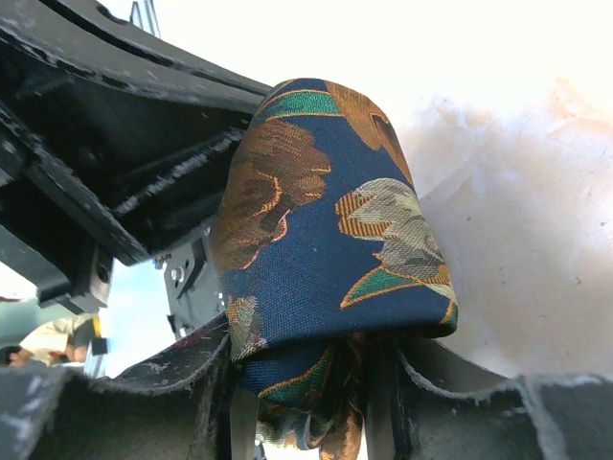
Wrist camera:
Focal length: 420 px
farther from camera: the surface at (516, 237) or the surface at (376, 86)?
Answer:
surface at (376, 86)
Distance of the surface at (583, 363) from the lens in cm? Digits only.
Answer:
10.2
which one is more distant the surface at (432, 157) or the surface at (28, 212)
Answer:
surface at (432, 157)
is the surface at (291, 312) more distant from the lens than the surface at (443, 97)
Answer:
No
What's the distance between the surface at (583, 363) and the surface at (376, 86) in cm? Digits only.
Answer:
12.0
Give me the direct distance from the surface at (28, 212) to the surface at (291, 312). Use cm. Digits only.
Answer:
8.6
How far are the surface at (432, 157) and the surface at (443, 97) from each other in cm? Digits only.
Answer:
2.0
